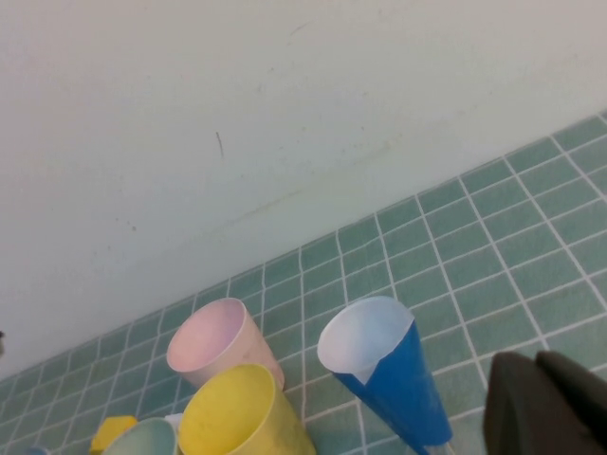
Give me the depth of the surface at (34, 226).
59.7 centimeters

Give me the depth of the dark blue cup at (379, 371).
29.0 centimeters

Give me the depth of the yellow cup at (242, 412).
39.9 centimeters

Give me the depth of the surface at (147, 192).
57.2 centimeters

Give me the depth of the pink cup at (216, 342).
48.0 centimeters

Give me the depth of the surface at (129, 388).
56.5 centimeters

